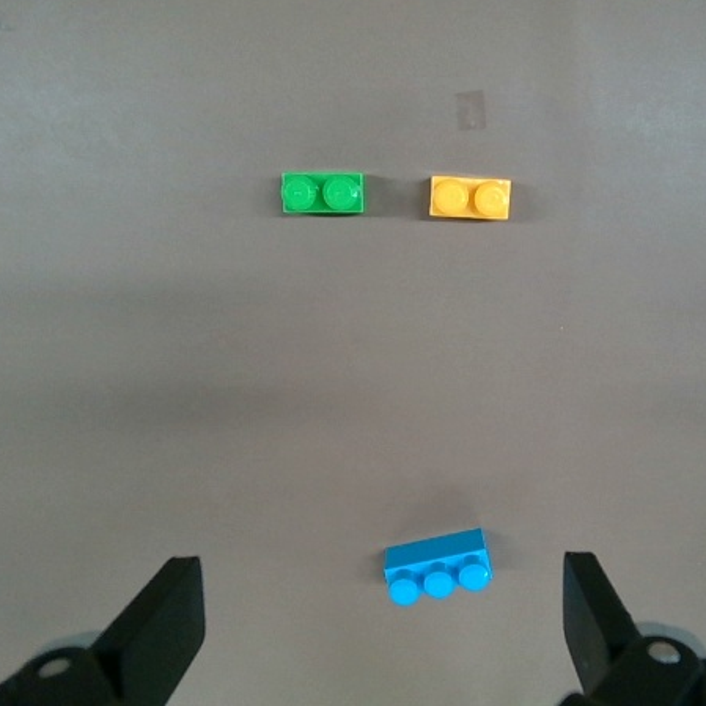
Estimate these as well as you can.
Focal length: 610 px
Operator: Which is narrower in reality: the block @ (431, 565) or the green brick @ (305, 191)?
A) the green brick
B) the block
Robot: A
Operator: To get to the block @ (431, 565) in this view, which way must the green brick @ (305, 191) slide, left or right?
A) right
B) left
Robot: A
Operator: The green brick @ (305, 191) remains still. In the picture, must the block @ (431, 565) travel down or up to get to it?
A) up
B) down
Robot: A
